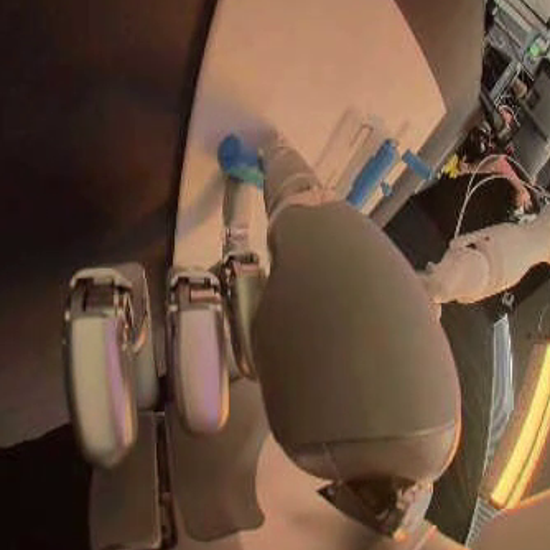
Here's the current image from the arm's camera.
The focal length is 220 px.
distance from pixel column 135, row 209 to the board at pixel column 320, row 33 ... 0.11 meters
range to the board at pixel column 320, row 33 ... 0.08 meters
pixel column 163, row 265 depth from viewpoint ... 0.14 meters
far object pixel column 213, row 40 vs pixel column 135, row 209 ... pixel column 135, row 209
